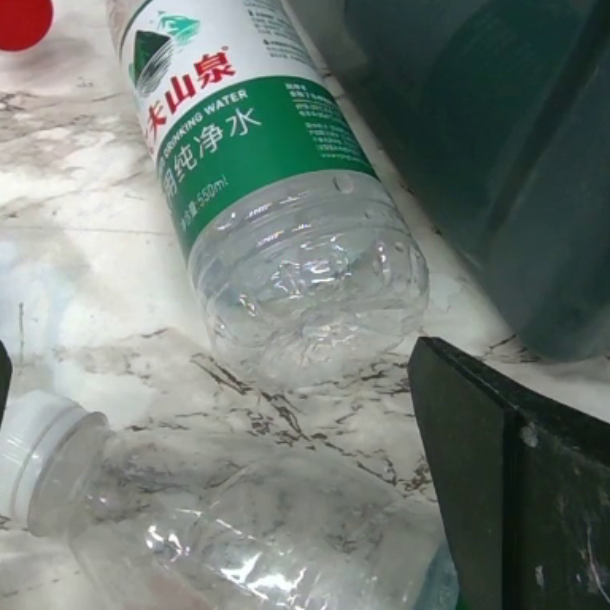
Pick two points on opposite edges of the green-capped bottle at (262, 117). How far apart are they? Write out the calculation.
True span ≈ 5.6 cm
Opposite edges: (152, 154), (330, 95)
Apparent span = sqrt((330 - 152)^2 + (154 - 95)^2) = 188 px
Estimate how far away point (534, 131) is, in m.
0.17
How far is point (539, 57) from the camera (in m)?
0.15
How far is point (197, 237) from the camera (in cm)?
19.0
